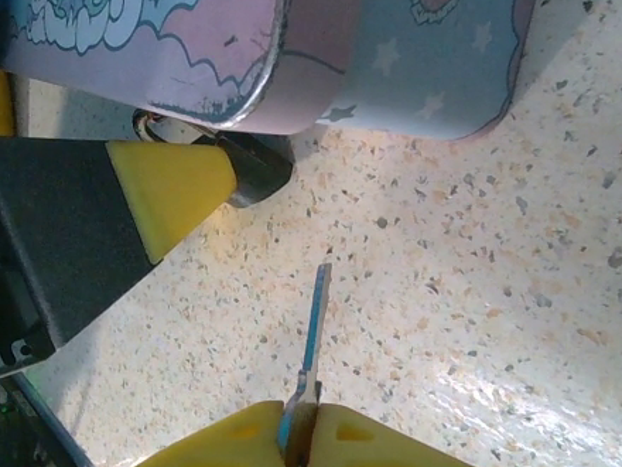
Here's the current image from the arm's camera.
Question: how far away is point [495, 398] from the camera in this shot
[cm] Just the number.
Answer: 13.7

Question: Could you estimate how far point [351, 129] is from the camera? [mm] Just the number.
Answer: 168

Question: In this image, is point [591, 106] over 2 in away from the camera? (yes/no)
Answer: Yes

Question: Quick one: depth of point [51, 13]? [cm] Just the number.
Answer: 14.2

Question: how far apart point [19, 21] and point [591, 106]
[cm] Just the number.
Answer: 15.9

